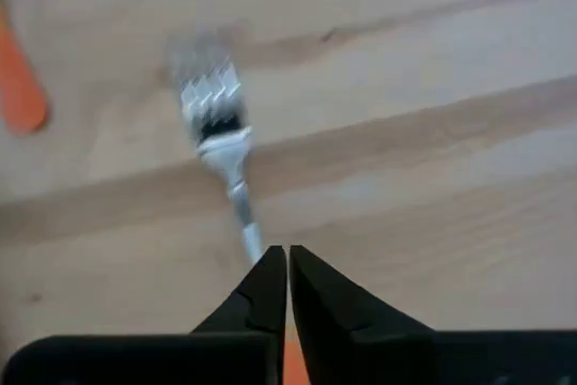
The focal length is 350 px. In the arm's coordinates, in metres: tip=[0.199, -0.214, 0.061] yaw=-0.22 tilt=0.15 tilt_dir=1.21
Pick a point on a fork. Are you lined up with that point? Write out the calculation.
Fork: at (221, 139)
Spot straight below the gripper: (267, 207)
Offset right in the image ≈ -0.023 m
Offset up in the image ≈ 0.035 m
Image right, in the arm's axes = (cos(yaw), sin(yaw)) = (cos(-0.22), sin(-0.22)) = (0.976, -0.218)
Image up, in the arm's axes = (-sin(yaw), cos(yaw)) = (0.218, 0.976)
Move = offset right · image right + offset up · image up = -0.023 · (0.976, -0.218) + 0.035 · (0.218, 0.976) = (-0.015, 0.039) m
Goal = tip + move = (0.199, -0.214) + (-0.015, 0.039) = (0.184, -0.175) m
Length of the move = √((-0.015)² + 0.039²) = 0.042 m
Lined up (within 0.02 m)? 0.042 ≥ 0.02, so no
